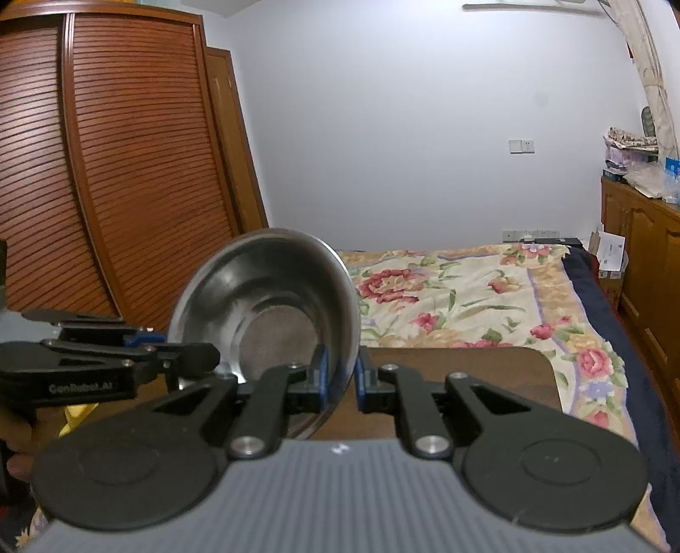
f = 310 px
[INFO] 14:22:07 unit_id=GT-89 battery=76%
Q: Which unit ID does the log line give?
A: The unit ID in the log line is GT-89.
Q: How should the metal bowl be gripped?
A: Pinch it firmly by the rim.
Q: Distance of the louvred wooden wardrobe at (x=106, y=179) from the lens? A rough figure will do.
A: approx. 75 cm
Q: Where along the depth axis is pixel (x=245, y=23), counting from the camera? A rough figure will do.
A: approx. 167 cm
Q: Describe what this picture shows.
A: A gripper is in a bedroom with a shiny metal bowl held up in front of a brown board, a bed with floral bedding and wooden furniture.
Q: camera distance: pixel (x=570, y=215) less than the point at (x=506, y=370)?
A: no
Q: How far does the louvred wooden wardrobe at (x=106, y=179) sit from pixel (x=535, y=270)? A rough figure will do.
A: approx. 150 cm
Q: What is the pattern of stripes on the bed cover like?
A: It's not striped; it has a floral pattern.
